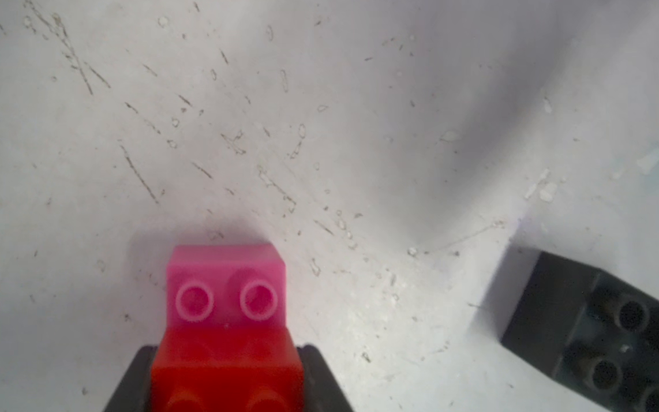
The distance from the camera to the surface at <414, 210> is fourteen centimetres.
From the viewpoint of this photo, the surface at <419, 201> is fourteen centimetres away.
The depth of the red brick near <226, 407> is eight centimetres.
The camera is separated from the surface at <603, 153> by fifteen centimetres.
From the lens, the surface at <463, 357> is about fifteen centimetres away.
